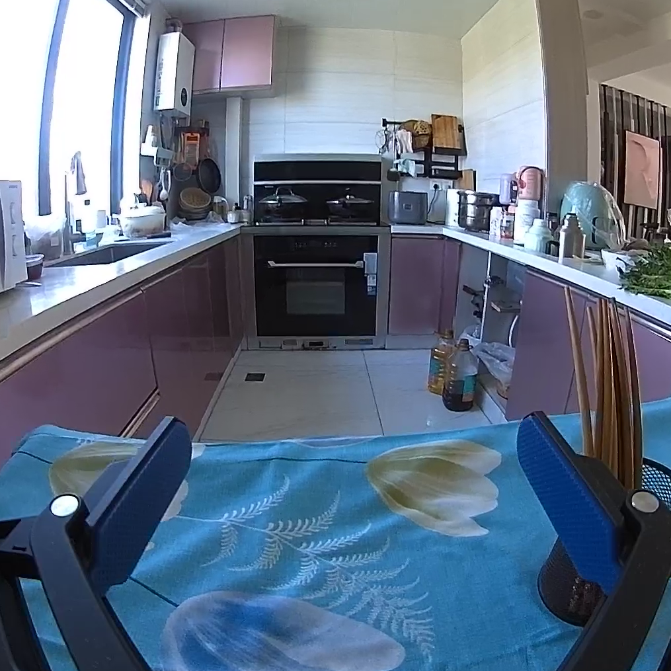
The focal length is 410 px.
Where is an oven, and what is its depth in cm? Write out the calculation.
Pixel: (321, 285)
Opposite edges: (245, 288), (388, 286)
Apparent size = √((388 - 245)² + (288 - 286)²) = 143 px
Real size ≈ 87.4 cm
Depth = focal length × real size / apparent size = 410 × 87.4 / 143 = 250.6 cm
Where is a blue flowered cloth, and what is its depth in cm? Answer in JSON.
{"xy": [314, 587], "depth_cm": 23.5}
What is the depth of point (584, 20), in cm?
187.0
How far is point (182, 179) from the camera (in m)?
2.511
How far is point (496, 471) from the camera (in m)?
0.358
